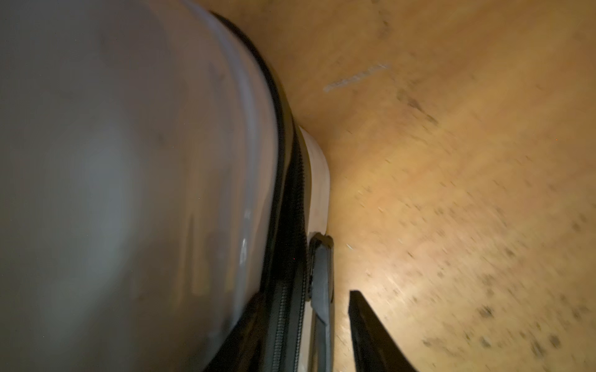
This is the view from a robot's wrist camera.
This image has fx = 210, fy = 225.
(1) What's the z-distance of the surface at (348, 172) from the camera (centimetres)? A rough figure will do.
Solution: Seen from the camera, the surface at (348, 172) lies at a depth of 21 centimetres.
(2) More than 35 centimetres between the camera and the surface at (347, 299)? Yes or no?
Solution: no
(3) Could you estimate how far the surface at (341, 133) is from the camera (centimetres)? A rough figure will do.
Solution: The distance between the lens and the surface at (341, 133) is 21 centimetres.
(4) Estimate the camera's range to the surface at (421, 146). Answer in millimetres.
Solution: Seen from the camera, the surface at (421, 146) lies at a depth of 190 millimetres.
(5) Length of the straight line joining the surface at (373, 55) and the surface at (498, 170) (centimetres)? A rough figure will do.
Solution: Measured in 3D, the distance from the surface at (373, 55) to the surface at (498, 170) is 14 centimetres.
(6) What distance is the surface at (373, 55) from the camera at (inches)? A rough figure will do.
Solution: Relative to the camera, the surface at (373, 55) sits at a depth of 8 inches.
